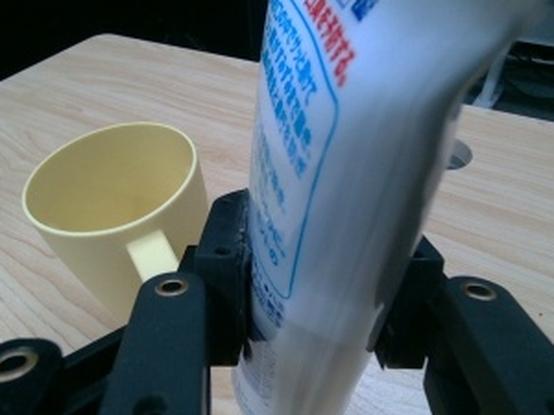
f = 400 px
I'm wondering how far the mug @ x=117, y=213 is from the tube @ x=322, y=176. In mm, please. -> 219
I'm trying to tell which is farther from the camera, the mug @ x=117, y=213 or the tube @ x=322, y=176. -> mug
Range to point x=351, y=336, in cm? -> 7.2
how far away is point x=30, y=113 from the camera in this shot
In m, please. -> 0.457
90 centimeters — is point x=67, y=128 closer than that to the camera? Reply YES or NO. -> YES
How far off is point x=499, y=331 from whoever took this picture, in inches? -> 2.5
